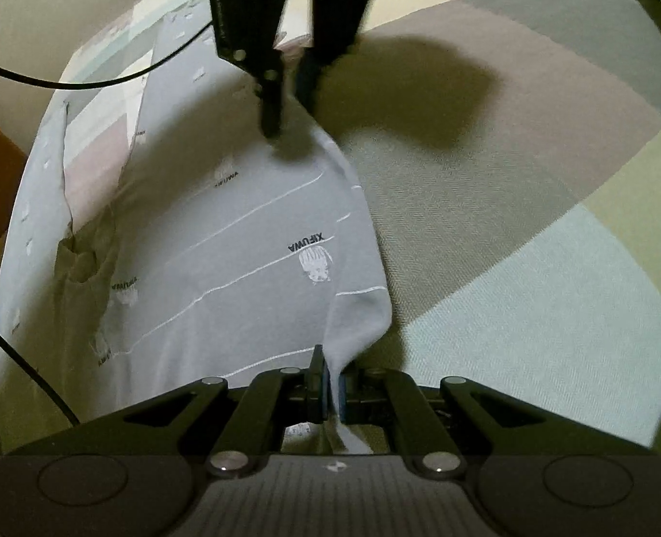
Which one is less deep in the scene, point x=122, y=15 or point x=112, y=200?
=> point x=112, y=200
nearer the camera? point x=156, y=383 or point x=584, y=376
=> point x=584, y=376
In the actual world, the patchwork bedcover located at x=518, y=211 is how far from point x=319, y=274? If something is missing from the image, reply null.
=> roughly 10.3 centimetres
